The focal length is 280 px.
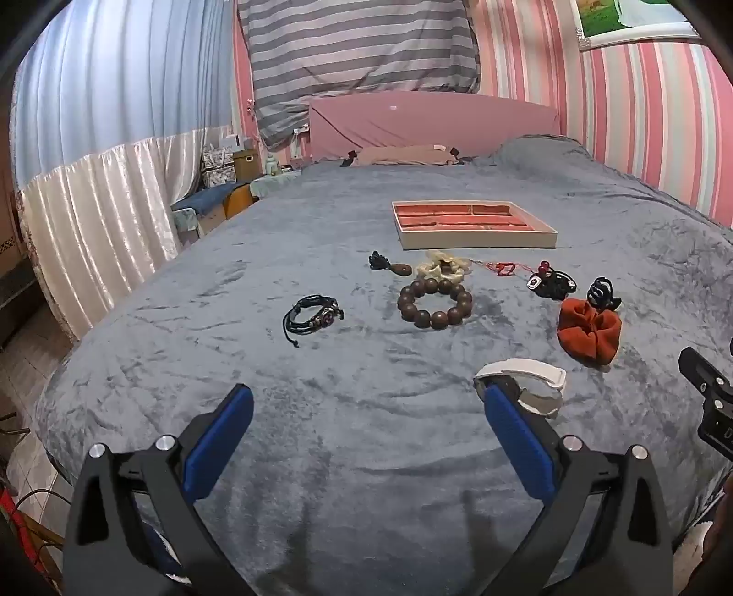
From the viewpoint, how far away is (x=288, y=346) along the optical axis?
301 mm

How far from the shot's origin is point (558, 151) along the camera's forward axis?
1.313m

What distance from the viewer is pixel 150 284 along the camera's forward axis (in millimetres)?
472

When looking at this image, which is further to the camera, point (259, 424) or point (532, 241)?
point (532, 241)

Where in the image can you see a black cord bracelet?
(313,317)

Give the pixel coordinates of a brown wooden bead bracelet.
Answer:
(435,303)

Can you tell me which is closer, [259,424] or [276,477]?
[276,477]

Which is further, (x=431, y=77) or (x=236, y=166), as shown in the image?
(x=236, y=166)

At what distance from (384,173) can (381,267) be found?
1025 millimetres

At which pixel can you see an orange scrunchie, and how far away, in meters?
[590,333], 0.235 meters

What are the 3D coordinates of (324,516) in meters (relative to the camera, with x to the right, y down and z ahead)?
(-0.030, 0.147, 0.149)

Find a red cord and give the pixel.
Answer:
(502, 267)

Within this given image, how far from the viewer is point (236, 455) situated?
0.615 ft

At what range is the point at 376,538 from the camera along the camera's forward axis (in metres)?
0.134

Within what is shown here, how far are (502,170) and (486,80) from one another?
98.0 centimetres

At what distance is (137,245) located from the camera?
1.102 m

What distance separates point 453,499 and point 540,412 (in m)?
0.107

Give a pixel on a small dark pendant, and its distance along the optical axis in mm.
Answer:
[390, 265], 447 mm

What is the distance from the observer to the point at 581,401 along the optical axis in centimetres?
19.7

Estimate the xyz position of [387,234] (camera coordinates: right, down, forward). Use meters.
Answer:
(0.041, -0.135, 0.572)

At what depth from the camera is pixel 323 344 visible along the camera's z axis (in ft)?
0.991

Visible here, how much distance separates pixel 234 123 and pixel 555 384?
2.738m

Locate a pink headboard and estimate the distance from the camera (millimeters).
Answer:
[435, 124], 1734 millimeters
